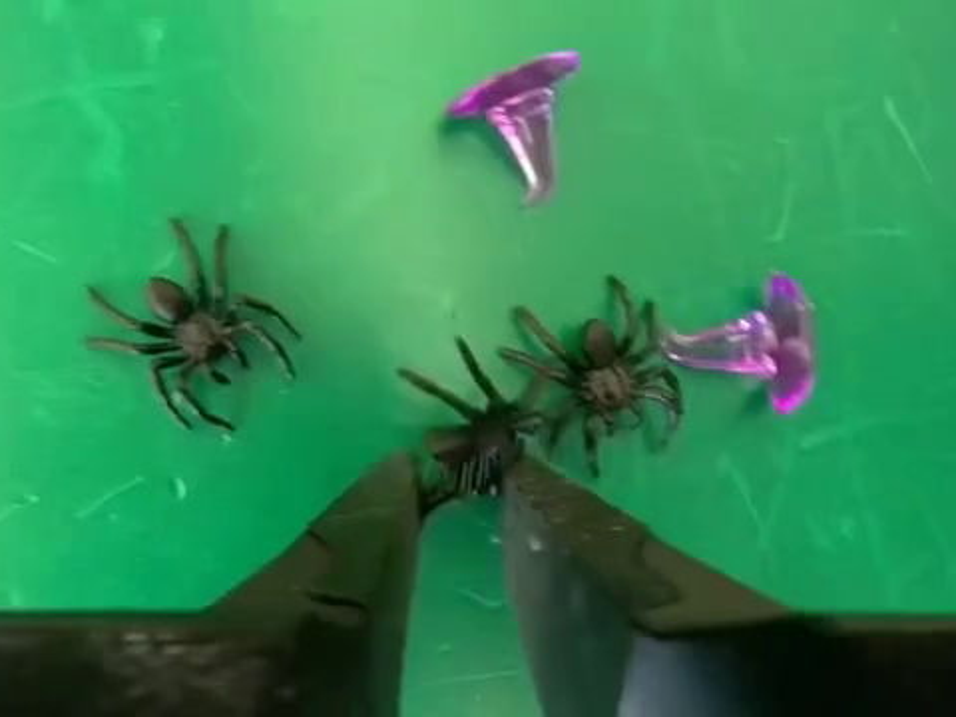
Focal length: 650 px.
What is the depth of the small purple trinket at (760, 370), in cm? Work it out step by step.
Physical size ≈ 1.6 cm
Edges: (734, 322), (784, 413)
Size in pixels = √((784 − 734)² + (413 − 322)²) = 104 px
Depth = focal length × physical size ÷ size in pixels = 650 × 1.6 ÷ 104 = 10.0 cm
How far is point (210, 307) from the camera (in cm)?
8.9
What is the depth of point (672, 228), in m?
0.098
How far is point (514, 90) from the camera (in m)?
0.095
